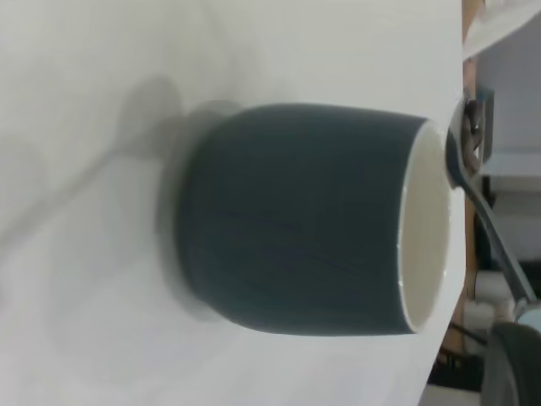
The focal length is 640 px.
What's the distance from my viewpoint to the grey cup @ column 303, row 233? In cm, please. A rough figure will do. 22
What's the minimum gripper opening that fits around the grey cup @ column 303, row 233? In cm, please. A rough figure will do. 11
